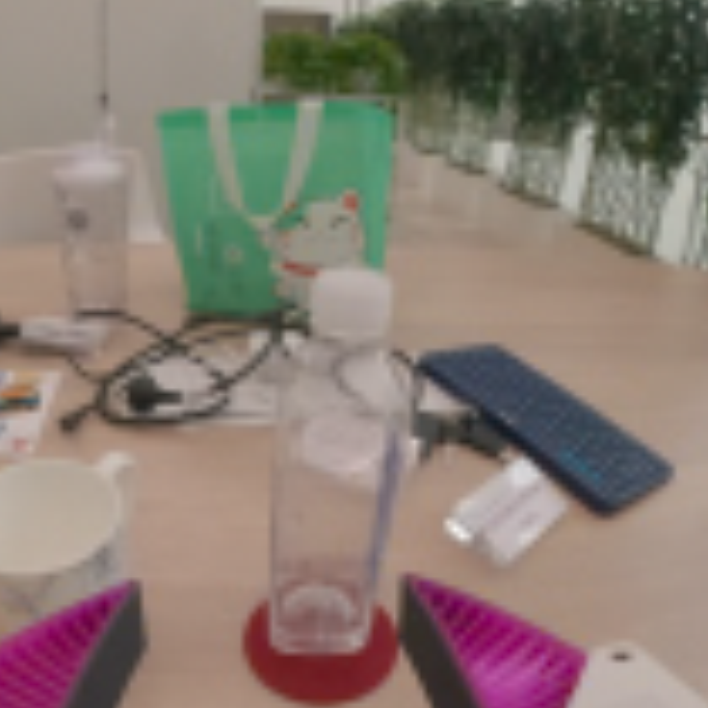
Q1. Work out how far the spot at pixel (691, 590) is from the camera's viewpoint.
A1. ~36.3 cm

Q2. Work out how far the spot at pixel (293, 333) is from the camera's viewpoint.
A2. ~64.4 cm

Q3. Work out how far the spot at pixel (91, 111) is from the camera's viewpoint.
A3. ~255.2 cm

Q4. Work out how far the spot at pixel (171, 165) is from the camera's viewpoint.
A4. ~64.2 cm

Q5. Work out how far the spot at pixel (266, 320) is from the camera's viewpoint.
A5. ~70.2 cm

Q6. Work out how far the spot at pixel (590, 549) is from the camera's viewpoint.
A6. ~40.3 cm

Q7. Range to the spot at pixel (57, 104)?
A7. ~249.3 cm

